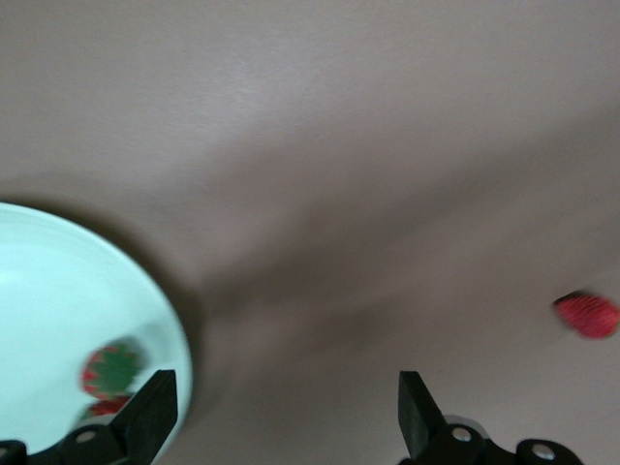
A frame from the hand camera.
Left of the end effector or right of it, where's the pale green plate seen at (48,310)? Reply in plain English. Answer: For the pale green plate seen at (48,310), it's left.
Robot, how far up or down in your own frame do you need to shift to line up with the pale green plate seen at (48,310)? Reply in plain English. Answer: Estimate: 1.2 cm up.
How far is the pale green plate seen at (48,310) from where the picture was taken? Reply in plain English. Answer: Estimated at 22.7 cm.
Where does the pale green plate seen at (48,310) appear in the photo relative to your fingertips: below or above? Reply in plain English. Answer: The pale green plate seen at (48,310) appears above the fingertips in the photo.
